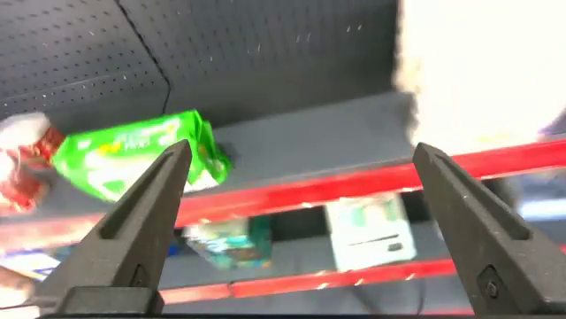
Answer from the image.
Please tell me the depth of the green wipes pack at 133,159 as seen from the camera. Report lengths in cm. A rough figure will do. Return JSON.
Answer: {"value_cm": 36}
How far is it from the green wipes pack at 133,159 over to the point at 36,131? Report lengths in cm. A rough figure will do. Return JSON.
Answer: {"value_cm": 25}
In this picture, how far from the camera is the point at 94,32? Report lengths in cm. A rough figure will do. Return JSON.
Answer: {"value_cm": 53}
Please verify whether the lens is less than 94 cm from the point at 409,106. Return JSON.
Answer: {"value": true}
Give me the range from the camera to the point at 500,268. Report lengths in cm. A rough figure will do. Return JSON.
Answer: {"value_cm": 7}
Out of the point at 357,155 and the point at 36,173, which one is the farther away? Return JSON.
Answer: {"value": "point at 36,173"}
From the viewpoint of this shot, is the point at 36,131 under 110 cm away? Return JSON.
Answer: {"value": true}
